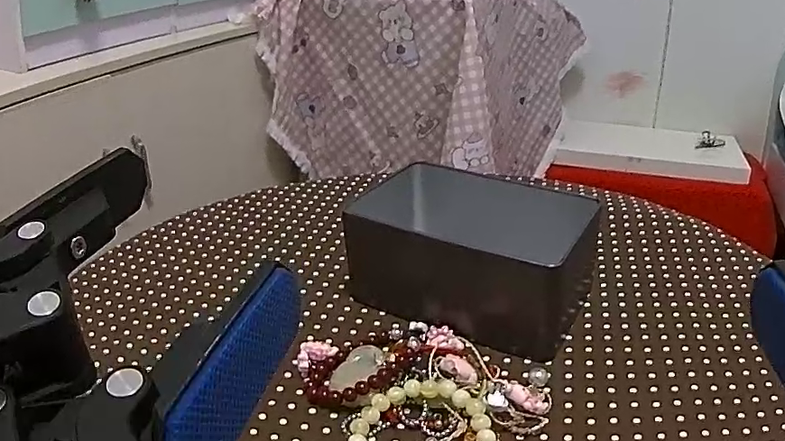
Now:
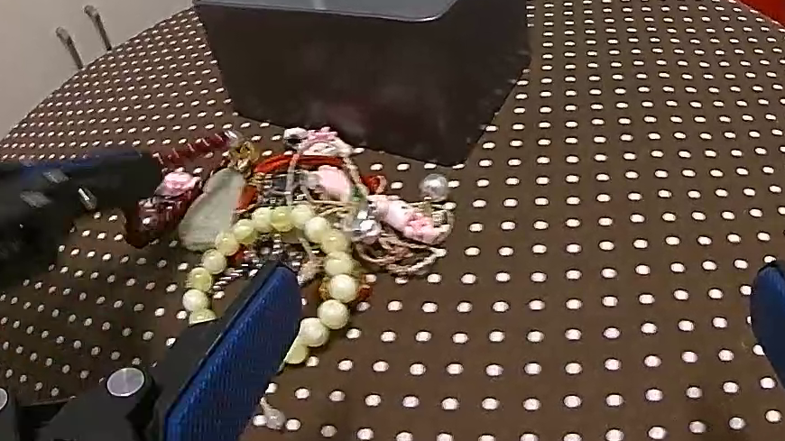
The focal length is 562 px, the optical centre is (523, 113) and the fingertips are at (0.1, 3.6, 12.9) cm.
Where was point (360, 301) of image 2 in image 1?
out of view
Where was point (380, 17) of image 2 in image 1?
[511, 258]
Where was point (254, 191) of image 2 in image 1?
[396, 366]
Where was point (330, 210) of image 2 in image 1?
[466, 387]
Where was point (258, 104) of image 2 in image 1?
[374, 295]
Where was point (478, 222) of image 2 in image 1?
[569, 401]
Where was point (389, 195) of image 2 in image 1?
[507, 380]
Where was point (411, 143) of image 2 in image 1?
[510, 343]
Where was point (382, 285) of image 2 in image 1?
[506, 440]
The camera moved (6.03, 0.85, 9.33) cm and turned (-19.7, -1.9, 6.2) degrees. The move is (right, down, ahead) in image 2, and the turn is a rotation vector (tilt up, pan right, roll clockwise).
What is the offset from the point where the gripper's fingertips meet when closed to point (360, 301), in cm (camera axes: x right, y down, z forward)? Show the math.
Same point in image 1: out of view, so can't triangulate
Estimated depth ~ 17.4 cm
Right of the camera ~ -5.4 cm
Down from the camera ~ 6.3 cm
From the fingertips = (right, down, depth) - fingertips = (-5.4, 6.3, 17.4) - (0.1, 3.6, 12.9) = (-5.5, 2.7, 4.5) cm
Would closing now pinch that exact spot? no
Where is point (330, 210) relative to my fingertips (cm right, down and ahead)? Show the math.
Same point in image 1: (466, 387)
Lens distortion: large, but it mostly cancels out here
With the camera's turn undone = (466, 387) rotated by (19.7, 1.9, -6.2) degrees = (507, 178)
Disparity in x = 507 - 330 = 177 px
Pixels from centre = 507 - 523 = -16 px
Depth = (focal length * move right - pixels from centre * move ahead) / disparity = (562 * 6.03 - (-16) * 9.33) / 177 = (3388.86 - (-149.28)) / 177 = 3538.14 / 177 = 20.0 cm
Right of the camera ~ -7.3 cm
Down from the camera ~ 3.7 cm
From the fingertips = (right, down, depth) - fingertips = (-7.3, 3.7, 20.0) - (0.1, 3.6, 12.9) = (-7.4, 0.1, 7.1) cm
Would closing now pinch that exact spot? no
